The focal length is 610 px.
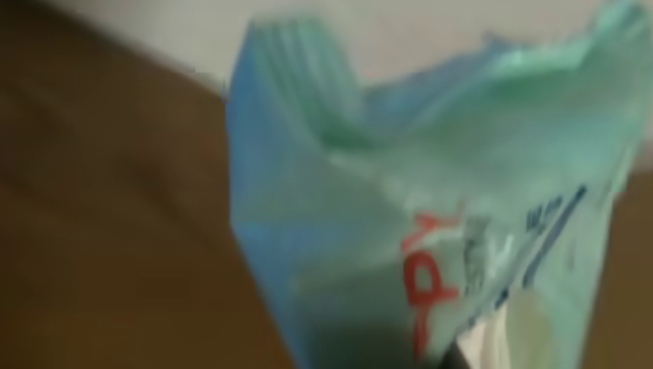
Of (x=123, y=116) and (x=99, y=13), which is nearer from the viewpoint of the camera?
(x=99, y=13)

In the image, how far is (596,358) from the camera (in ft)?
2.01

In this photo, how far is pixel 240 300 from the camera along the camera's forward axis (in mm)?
431

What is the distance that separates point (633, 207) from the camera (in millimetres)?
627

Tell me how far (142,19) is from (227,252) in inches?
6.57

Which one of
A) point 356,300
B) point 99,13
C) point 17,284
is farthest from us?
point 99,13

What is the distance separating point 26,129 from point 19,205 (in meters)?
0.04

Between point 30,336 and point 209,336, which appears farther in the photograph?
point 209,336

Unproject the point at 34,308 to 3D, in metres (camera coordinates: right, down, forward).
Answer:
(-0.141, 0.060, 0.304)

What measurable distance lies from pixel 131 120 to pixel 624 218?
1.687 ft

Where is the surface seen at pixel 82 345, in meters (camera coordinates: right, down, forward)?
(-0.125, 0.083, 0.322)

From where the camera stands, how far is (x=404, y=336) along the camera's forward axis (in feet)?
0.24

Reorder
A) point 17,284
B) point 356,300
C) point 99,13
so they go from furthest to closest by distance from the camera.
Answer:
point 99,13 → point 17,284 → point 356,300

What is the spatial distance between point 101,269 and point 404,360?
0.974 ft

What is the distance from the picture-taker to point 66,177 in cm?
33.1

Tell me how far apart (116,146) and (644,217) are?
531 millimetres

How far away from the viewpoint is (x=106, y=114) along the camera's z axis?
360 mm

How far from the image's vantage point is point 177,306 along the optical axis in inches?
15.02

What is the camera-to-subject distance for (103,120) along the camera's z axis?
35.7cm

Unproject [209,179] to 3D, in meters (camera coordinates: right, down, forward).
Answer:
(-0.080, -0.003, 0.426)

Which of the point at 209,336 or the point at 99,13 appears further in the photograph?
the point at 209,336

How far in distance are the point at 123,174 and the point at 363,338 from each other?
31.6 centimetres

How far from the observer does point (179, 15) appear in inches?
13.47
